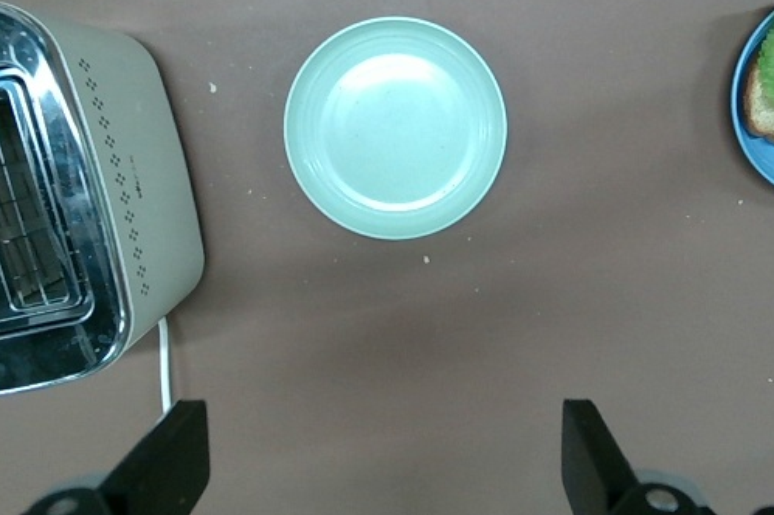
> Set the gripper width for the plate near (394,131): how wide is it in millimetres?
199 mm
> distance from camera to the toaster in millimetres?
369 mm
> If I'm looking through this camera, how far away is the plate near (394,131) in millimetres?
555 mm
